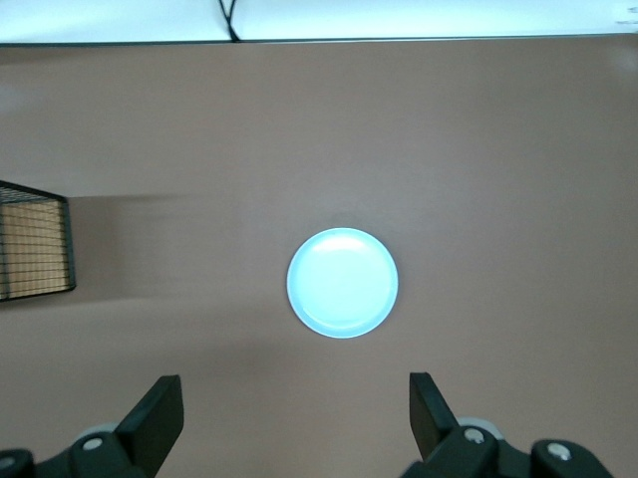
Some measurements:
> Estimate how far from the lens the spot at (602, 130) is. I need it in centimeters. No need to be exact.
68
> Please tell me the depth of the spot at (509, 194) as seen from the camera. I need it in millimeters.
676
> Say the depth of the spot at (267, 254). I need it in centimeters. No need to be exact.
66
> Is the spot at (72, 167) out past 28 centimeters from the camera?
yes
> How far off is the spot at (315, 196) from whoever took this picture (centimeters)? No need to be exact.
67
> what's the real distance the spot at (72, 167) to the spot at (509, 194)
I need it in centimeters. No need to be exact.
76
